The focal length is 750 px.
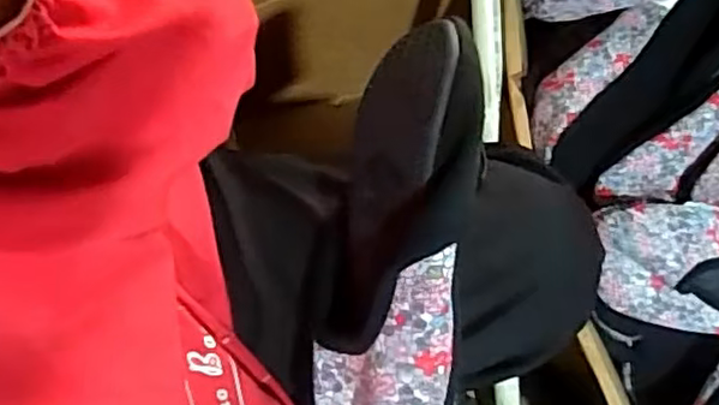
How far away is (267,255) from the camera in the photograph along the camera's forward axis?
452 millimetres

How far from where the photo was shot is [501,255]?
436 millimetres

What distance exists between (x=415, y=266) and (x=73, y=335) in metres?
0.142

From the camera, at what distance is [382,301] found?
36.2cm

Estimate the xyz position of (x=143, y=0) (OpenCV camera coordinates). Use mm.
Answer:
(-50, -48, 175)

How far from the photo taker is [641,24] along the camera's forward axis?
0.627 meters

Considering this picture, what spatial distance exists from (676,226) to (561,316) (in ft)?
0.523

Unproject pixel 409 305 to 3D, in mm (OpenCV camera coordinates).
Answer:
(24, 46, 352)

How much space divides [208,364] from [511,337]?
7.47 inches

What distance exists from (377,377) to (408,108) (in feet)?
0.426

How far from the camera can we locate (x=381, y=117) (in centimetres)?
37.0

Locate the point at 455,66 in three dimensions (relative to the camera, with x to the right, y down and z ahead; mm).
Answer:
(44, -62, 335)

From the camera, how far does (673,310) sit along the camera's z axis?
598 mm

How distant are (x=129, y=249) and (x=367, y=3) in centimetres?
49.8

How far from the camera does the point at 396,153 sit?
36.0 centimetres

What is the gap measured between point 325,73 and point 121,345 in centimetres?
58.0

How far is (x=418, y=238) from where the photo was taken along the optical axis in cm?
34.2

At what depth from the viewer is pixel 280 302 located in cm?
44.8
